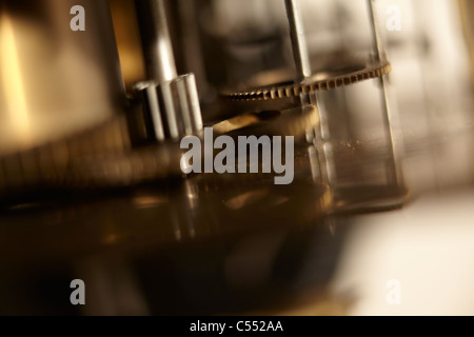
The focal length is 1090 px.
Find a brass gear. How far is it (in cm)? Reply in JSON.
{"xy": [313, 83], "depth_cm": 11.8}
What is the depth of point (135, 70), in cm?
13.9
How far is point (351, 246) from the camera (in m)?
0.09
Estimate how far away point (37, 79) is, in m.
0.13
